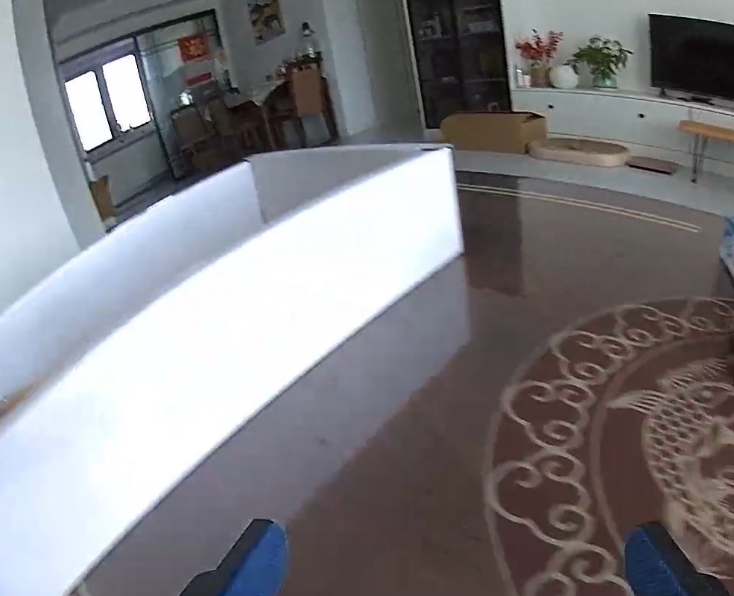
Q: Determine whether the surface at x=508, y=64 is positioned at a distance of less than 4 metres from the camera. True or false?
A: true
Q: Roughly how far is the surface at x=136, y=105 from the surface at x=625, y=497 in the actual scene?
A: 6.0 metres
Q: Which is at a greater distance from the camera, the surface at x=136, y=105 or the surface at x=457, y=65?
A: the surface at x=136, y=105
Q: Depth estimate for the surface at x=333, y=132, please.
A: 4.5 metres
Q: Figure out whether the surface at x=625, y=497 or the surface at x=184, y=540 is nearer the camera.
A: the surface at x=625, y=497
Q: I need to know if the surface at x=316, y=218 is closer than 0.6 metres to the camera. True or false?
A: true
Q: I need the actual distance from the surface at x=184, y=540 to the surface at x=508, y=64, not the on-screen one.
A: 3.3 metres
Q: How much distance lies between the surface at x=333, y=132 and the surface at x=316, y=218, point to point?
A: 4.6 metres
